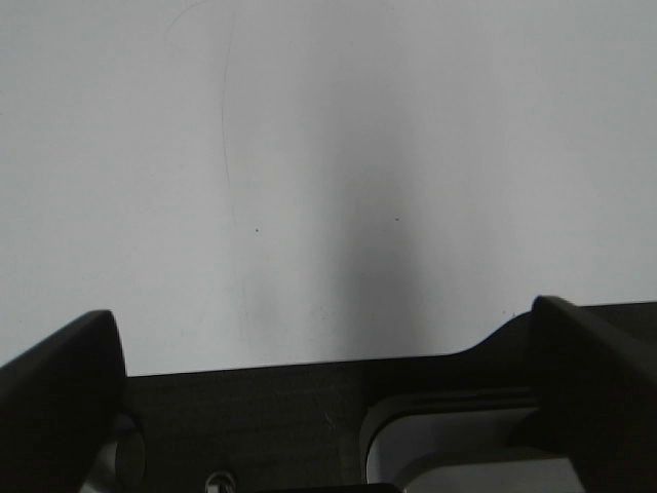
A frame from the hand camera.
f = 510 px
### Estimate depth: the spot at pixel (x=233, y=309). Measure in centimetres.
31.5

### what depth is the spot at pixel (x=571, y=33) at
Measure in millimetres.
335

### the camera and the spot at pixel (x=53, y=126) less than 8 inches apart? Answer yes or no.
No.

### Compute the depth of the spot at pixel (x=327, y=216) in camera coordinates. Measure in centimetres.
32.2

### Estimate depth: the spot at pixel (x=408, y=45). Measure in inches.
13.1

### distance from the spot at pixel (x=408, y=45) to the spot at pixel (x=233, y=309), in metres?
0.204

